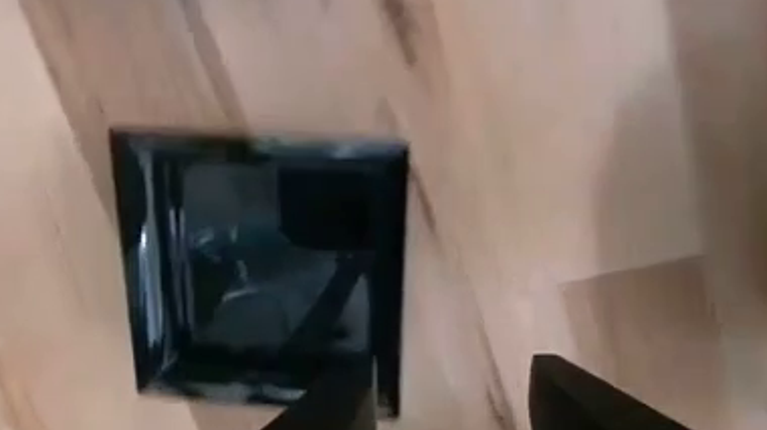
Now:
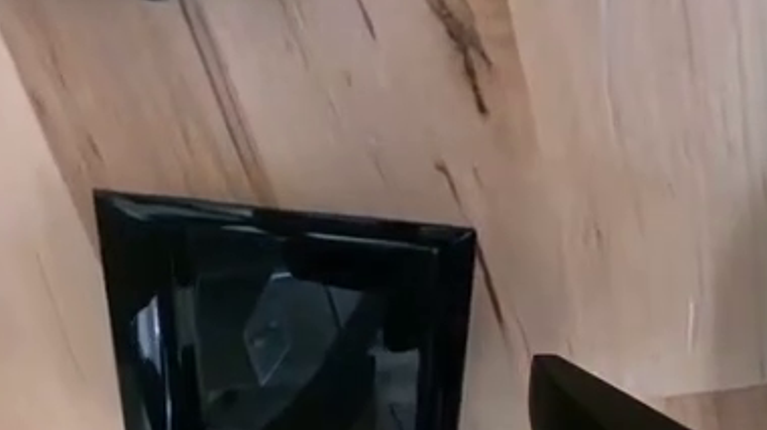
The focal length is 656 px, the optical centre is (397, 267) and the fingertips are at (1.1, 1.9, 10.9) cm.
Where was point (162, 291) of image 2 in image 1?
[160, 216]
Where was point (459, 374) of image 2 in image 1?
[400, 273]
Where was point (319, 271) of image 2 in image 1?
[287, 190]
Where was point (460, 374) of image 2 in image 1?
[401, 273]
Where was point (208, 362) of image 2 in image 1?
[197, 277]
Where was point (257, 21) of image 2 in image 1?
out of view
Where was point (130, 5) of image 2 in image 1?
out of view
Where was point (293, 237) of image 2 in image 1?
[266, 165]
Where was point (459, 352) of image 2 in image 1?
[400, 255]
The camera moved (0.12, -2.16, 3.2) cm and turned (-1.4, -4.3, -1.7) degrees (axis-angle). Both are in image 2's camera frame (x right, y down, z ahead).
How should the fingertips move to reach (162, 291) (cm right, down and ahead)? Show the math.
Same point in image 1: (160, 216)
Lens distortion: small
Corrected for the turn = (160, 216) rotated by (1.4, 4.3, 1.7) degrees = (216, 195)
Shift in y = 195 - 291 = -96 px
Pixels from centre = 195 - 267 = -72 px
Depth = (focal length * move down - pixels from centre * move ahead) / shift = (656 * (-2.16) - (-72) * 3.2) / (-96) = (-1416.96 - (-230.4)) / (-96) = -1186.56 / (-96) = 12.4 cm
Right of the camera = (x - centre x) * depth / focal length = (162 - 397) * 12.4 / 656 = -4.4 cm
Down from the camera = (y - centre y) * depth / focal length = (291 - 267) * 12.4 / 656 = 0.5 cm
Offset = (right, down, depth) - fingertips = (-4.4, 0.5, 12.4) - (1.1, 1.9, 10.9) = (-5.5, -1.4, 1.5) cm
Between the fingers? no
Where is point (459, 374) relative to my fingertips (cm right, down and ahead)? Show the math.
Same point in image 1: (400, 273)
Lens distortion: small
Corrected for the turn = (400, 273) rotated by (1.4, 4.3, 1.7) degrees = (449, 258)
Shift in y = 258 - 374 = -116 px
Pixels from centre = 258 - 267 = -9 px
Depth = (focal length * move down - pixels from centre * move ahead) / shift = (656 * (-2.16) - (-9) * 3.2) / (-116) = (-1416.96 - (-28.8)) / (-116) = -1388.16 / (-116) = 12.0 cm
Right of the camera = (x - centre x) * depth / focal length = (459 - 397) * 12.0 / 656 = 1.1 cm
Down from the camera = (y - centre y) * depth / focal length = (374 - 267) * 12.0 / 656 = 2.0 cm
Offset = (right, down, depth) - fingertips = (1.1, 2.0, 12.0) - (1.1, 1.9, 10.9) = (0.0, 0.1, 1.1) cm
Between the fingers? maybe
